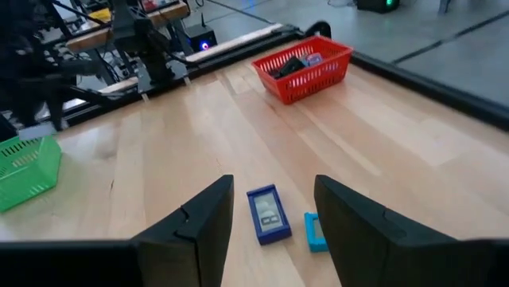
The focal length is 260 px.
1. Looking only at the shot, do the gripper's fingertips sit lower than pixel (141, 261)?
No
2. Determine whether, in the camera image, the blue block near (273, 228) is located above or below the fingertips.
Below
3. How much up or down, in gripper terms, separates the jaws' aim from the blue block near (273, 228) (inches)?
4.7 inches down
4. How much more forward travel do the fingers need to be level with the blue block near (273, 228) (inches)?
Around 4.7 inches
